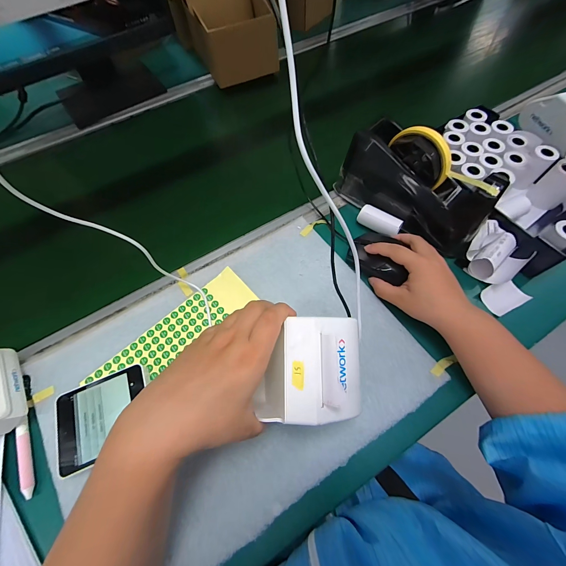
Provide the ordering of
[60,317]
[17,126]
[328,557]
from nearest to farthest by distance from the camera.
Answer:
[328,557] → [60,317] → [17,126]

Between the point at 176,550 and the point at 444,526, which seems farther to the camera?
the point at 176,550

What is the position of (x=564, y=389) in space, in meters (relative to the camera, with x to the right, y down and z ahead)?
(0.275, 0.104, 0.267)

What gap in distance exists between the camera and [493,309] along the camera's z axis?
0.35m

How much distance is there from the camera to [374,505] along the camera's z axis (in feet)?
0.83

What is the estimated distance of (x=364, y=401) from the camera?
30.7 cm

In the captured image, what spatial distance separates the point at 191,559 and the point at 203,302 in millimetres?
257

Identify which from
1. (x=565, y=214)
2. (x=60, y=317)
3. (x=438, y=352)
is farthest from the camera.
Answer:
(x=60, y=317)

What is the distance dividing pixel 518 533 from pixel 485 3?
1.58m

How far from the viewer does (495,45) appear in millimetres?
1028

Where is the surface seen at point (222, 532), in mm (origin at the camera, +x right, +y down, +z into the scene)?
(-57, 238, 260)

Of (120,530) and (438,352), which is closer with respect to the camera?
(120,530)

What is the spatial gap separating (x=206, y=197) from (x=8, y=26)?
40.0 centimetres

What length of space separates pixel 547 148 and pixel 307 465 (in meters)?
0.53

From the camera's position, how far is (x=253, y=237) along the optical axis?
0.42m

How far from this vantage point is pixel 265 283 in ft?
1.24

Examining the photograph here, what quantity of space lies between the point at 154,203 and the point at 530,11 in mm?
1414

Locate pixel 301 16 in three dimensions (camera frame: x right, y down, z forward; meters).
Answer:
(0.045, -0.643, 0.658)

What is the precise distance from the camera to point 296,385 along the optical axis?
22.6cm

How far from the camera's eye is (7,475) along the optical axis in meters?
0.28

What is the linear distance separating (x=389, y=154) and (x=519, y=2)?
1185mm

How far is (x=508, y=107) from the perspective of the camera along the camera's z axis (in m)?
0.53

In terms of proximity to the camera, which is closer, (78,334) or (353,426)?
(353,426)
